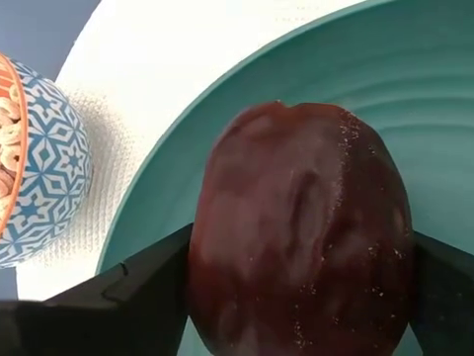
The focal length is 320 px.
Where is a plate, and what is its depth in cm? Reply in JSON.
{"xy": [449, 70], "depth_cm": 10.8}
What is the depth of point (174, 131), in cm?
12.8
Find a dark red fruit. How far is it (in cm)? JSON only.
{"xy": [302, 245], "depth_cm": 6.9}
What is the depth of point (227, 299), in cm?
7.3
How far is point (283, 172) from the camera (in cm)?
7.4
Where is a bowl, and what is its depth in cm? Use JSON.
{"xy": [15, 183], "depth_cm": 13.6}
